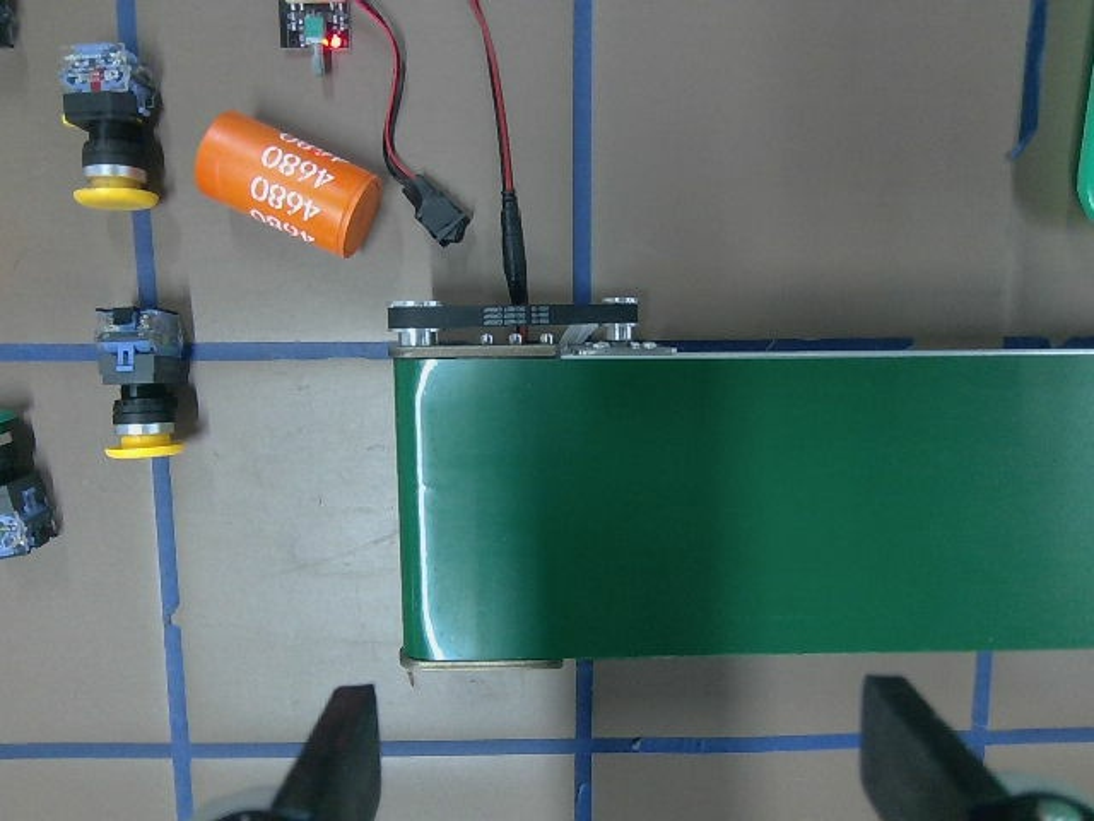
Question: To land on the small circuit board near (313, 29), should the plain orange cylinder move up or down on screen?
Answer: up

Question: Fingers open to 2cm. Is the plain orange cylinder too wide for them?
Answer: yes

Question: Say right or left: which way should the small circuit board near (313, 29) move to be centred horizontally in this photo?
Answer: right

